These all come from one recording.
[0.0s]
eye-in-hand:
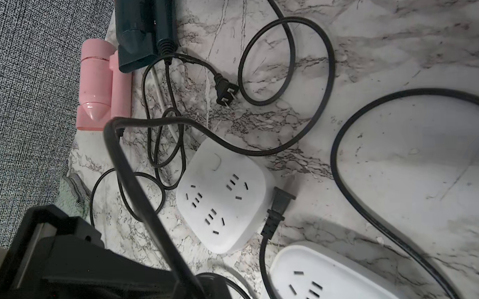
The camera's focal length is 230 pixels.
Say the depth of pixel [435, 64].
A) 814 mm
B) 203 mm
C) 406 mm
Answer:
B)
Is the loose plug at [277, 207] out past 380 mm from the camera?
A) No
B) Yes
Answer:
A)
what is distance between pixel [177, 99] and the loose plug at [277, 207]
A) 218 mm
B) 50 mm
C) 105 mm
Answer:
A)
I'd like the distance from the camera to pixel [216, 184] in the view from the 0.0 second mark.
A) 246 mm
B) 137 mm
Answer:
A)
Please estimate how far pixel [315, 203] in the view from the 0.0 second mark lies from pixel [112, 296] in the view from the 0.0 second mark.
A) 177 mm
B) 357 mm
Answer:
A)
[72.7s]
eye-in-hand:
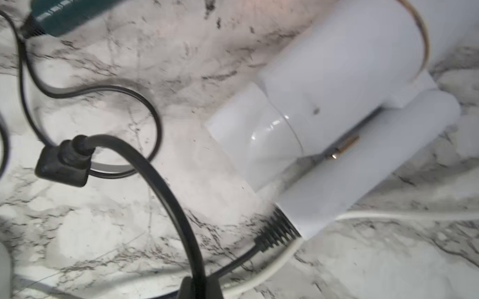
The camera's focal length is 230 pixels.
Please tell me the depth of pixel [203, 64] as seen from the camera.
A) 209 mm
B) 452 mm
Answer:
A)
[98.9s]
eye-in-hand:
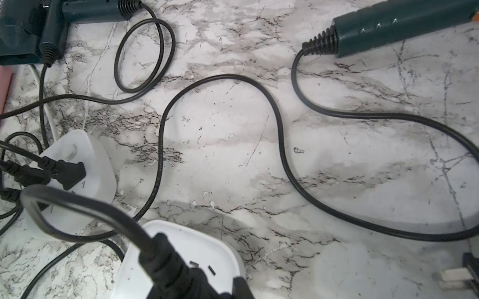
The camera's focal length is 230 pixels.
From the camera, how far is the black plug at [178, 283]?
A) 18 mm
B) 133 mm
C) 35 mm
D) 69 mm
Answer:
D)
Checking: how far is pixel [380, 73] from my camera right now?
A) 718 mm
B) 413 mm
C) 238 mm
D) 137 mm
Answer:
C)
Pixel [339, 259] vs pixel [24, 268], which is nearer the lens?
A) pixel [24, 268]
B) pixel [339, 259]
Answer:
B)
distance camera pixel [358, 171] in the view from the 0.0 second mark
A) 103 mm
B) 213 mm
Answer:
B)
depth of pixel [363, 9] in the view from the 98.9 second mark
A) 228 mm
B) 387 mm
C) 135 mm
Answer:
A)
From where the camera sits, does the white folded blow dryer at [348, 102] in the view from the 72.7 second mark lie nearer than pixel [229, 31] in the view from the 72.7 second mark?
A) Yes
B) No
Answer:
A)
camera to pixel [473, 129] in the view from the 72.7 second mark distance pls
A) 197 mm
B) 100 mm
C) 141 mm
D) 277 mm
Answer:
A)
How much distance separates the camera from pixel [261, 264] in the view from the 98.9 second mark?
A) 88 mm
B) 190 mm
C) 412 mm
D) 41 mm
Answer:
B)
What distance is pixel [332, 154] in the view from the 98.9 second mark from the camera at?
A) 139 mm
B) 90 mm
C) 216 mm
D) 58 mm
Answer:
C)
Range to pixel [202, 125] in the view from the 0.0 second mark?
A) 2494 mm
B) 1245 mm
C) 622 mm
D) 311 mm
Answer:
D)
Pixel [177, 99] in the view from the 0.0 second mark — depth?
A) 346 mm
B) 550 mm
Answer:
A)
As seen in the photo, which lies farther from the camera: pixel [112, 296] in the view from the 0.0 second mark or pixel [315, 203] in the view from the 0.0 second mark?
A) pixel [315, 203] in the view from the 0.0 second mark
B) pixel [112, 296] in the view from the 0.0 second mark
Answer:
A)
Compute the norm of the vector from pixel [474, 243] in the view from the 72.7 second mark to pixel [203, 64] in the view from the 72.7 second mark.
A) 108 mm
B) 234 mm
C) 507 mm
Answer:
B)
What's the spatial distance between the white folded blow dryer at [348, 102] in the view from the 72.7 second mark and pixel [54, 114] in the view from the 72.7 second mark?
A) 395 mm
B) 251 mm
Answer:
B)
